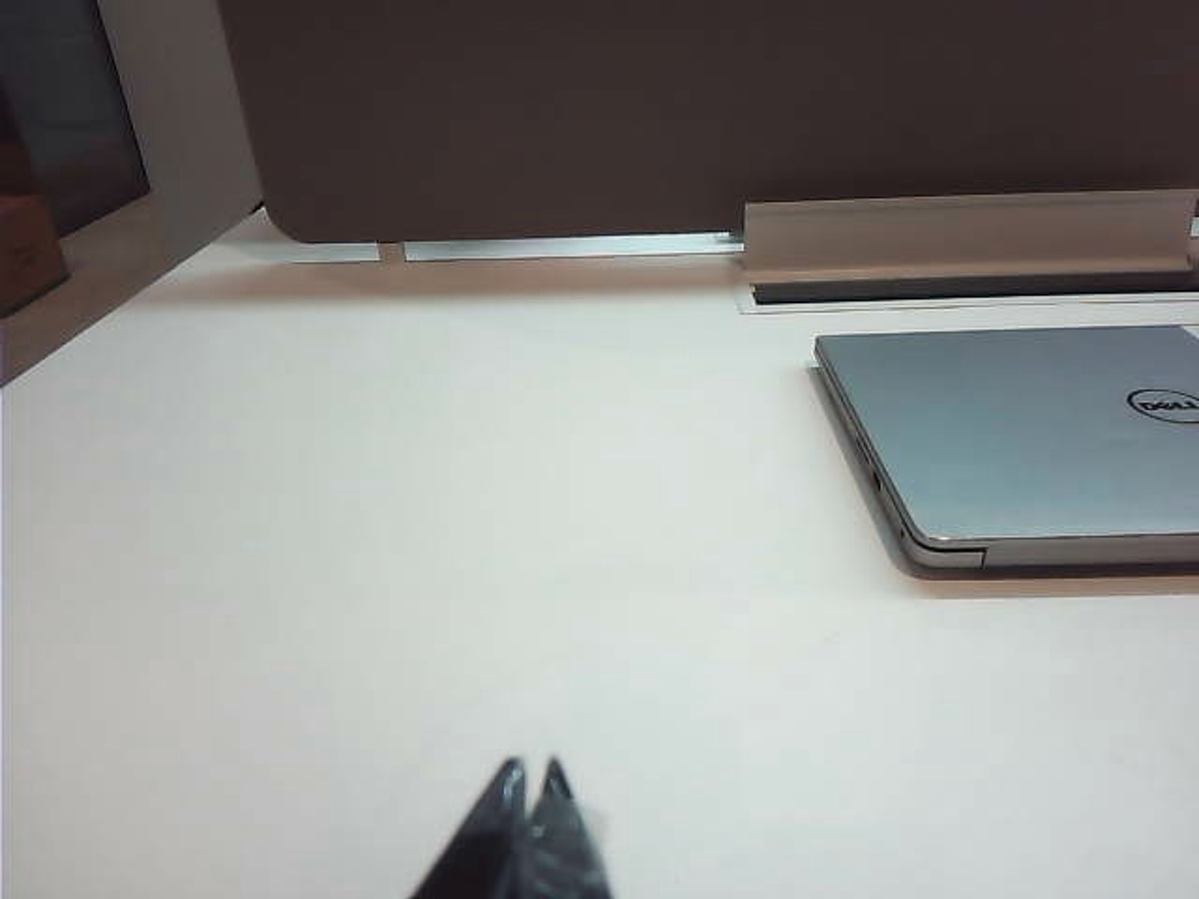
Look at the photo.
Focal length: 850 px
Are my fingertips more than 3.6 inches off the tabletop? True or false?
true
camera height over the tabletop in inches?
roughly 9.1 inches
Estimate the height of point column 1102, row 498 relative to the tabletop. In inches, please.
roughly 0.8 inches
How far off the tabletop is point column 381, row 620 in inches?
roughly 0.0 inches
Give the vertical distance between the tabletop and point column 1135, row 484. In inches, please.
roughly 0.8 inches
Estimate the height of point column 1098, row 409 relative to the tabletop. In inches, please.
roughly 0.8 inches
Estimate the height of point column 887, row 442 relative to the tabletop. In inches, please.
roughly 0.8 inches
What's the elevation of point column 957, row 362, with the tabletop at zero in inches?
roughly 0.8 inches
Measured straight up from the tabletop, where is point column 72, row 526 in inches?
roughly 0.0 inches
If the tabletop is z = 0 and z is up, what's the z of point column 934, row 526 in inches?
roughly 0.8 inches
